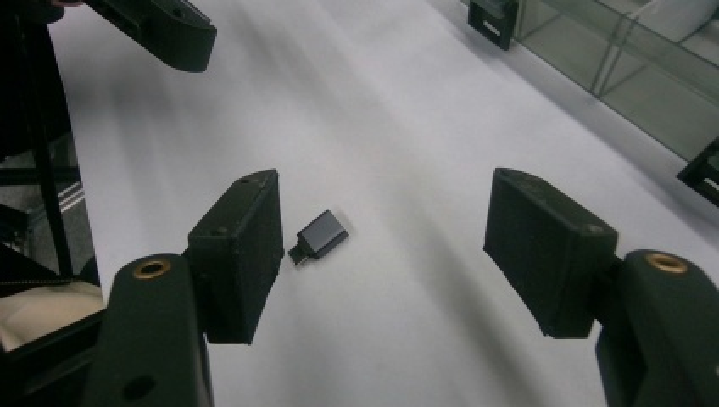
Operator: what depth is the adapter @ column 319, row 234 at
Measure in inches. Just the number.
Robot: 6.1
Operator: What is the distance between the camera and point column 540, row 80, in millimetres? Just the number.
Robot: 169
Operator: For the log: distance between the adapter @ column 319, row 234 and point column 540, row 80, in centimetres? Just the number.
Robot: 12.3
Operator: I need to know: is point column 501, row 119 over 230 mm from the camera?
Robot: No.
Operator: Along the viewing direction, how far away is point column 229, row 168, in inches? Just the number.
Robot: 7.6
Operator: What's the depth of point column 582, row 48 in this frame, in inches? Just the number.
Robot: 5.8
